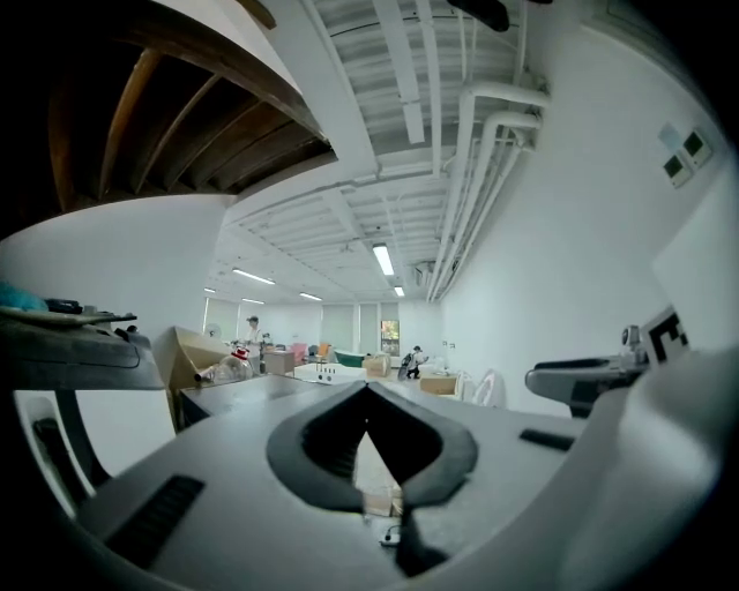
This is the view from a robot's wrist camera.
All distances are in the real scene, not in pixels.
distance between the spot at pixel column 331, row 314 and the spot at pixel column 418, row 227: 4.47 metres.
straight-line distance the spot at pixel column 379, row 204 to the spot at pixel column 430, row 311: 4.32 metres.
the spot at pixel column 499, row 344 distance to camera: 1.57 metres.
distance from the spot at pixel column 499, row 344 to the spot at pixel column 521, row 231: 1.17 metres.
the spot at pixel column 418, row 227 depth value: 2.34 metres.
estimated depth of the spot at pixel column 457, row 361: 3.33 metres.
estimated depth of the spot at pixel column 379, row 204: 1.91 metres.
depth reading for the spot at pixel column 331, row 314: 6.00 metres.
